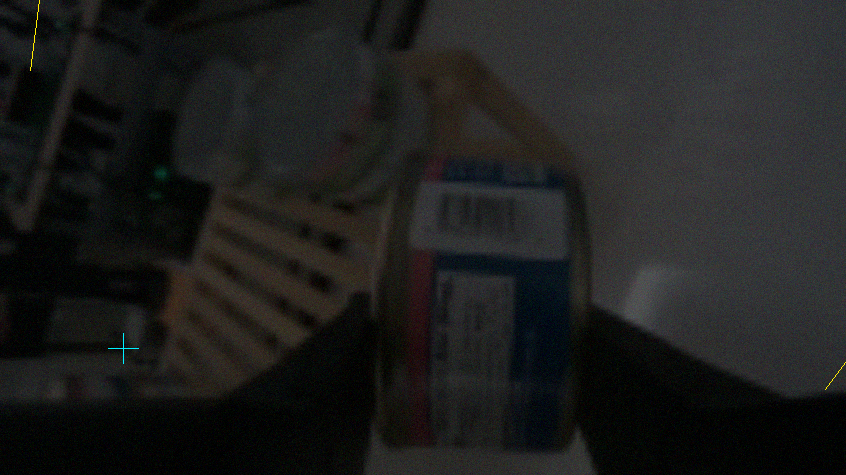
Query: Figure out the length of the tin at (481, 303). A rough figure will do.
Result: roughly 67 mm
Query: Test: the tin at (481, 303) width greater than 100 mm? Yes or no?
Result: no
